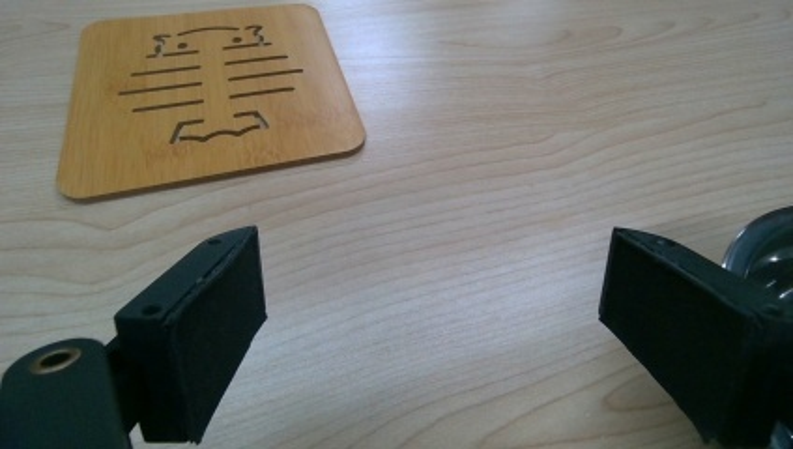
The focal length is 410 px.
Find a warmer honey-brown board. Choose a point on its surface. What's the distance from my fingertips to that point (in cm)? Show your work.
Where the fingertips would meet: at (431, 251), depth ≈ 11.4 cm
Warmer honey-brown board: at (210, 92), depth ≈ 21.6 cm
Forward = object depth − fingertip depth = 21.6 − 11.4 = 10.2 cm
Right of the fingertips ≈ -10.9 cm
Down from the fingertips ≈ -7.8 cm
Straight-line distance = √(forward² + right² + down²) = √(10.2² + (-10.9)² + (-7.8)²) = 16.8 cm
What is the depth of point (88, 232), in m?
0.17
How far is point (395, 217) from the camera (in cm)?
18.5
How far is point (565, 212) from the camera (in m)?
0.20
